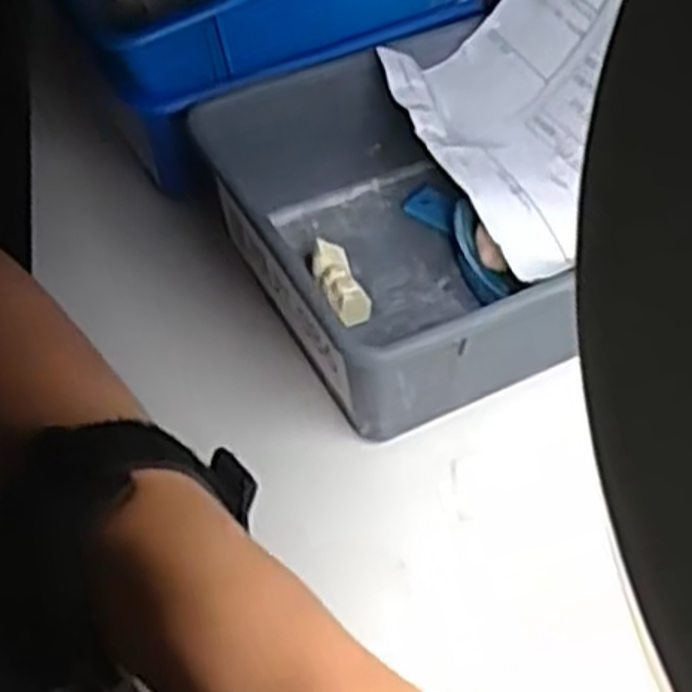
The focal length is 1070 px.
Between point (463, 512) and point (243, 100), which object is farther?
point (243, 100)

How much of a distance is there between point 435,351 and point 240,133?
0.150 metres

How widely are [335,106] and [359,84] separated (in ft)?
0.045

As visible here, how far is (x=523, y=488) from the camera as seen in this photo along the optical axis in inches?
14.94

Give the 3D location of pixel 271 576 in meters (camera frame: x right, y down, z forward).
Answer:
(-0.017, 0.051, 0.240)

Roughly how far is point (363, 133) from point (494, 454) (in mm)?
158

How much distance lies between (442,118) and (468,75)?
4.3 cm

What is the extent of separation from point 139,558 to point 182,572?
0.041 feet

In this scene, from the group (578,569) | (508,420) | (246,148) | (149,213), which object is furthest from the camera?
(149,213)

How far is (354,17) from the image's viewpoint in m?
0.439

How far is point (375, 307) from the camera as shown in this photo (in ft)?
1.411

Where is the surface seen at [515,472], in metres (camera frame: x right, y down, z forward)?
(0.060, 0.045, 0.383)

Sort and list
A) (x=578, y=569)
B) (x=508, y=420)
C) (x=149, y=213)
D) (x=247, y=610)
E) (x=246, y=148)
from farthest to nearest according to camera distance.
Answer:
(x=149, y=213)
(x=246, y=148)
(x=508, y=420)
(x=578, y=569)
(x=247, y=610)

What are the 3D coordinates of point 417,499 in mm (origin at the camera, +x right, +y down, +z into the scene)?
(25, 53, 377)

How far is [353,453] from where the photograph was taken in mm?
386

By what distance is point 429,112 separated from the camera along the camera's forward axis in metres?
0.428

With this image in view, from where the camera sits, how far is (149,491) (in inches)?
10.25

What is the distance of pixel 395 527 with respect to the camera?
14.55 inches

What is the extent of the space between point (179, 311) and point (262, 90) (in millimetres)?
132

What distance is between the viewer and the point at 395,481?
38.0 cm

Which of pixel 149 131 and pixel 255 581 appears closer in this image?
pixel 255 581

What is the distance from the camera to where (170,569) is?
24.1cm

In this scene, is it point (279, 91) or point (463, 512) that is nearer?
point (463, 512)
